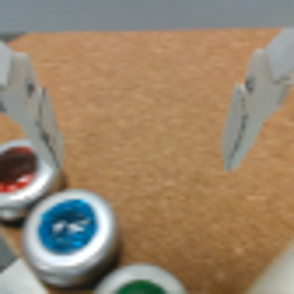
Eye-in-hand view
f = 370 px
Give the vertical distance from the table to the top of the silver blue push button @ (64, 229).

45 mm

